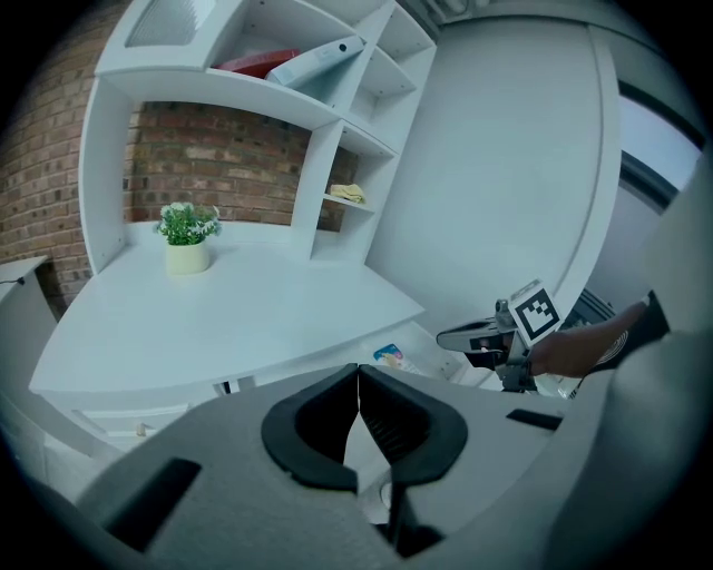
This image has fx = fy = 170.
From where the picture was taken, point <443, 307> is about 82.6 centimetres away.
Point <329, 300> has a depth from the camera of 45.7 centimetres.
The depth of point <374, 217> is 71.1 centimetres.
